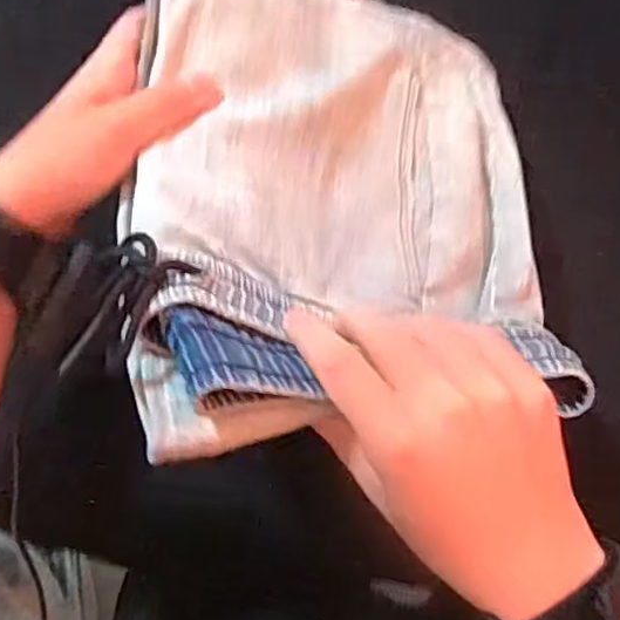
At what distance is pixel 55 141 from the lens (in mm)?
369

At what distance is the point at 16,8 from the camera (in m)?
0.671

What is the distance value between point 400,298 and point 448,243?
56 mm

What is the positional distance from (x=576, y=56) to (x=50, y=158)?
55.3 centimetres

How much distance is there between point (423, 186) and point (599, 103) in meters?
0.355

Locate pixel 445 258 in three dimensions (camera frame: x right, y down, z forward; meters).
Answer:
(0.079, -0.029, 0.423)

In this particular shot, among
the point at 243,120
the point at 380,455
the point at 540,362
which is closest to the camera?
the point at 380,455

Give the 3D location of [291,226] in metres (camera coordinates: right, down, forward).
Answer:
(-0.010, -0.044, 0.386)

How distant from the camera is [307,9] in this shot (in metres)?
0.441

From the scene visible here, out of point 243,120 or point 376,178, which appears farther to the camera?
point 376,178

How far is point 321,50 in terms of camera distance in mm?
435

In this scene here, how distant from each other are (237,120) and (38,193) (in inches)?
4.35

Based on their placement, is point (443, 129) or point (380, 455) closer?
point (380, 455)

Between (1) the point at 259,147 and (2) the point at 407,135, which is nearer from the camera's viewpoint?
(1) the point at 259,147

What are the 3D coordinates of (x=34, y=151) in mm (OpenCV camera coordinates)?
(-140, -80, 368)

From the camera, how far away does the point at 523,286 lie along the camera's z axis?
0.430 m

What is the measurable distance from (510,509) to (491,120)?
290mm

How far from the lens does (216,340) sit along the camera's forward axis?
296 mm

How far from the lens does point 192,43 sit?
39.5 cm

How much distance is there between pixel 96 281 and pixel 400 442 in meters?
0.205

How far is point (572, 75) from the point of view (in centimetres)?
72.9

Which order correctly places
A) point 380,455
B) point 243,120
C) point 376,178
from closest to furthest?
point 380,455 → point 243,120 → point 376,178

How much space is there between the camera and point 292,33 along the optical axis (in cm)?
42.8
